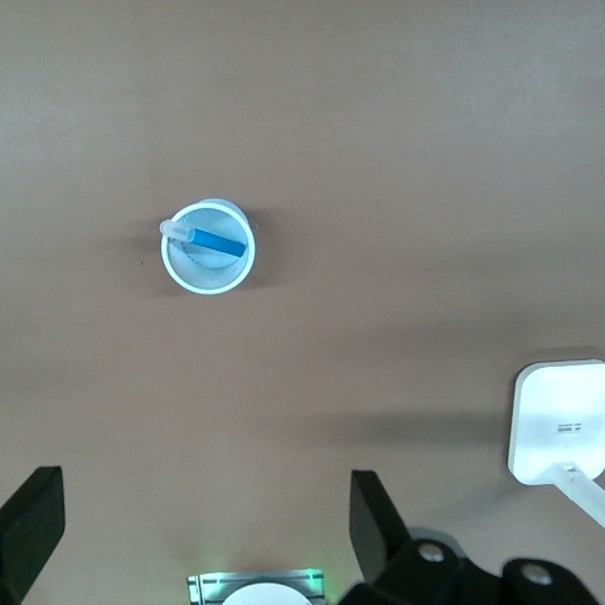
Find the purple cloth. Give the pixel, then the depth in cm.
No purple cloth in view, so I can't say.

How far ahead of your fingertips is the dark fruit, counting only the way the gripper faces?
This photo doesn't show any dark fruit.

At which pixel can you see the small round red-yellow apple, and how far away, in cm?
I can't find the small round red-yellow apple in this picture.

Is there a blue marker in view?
Yes.

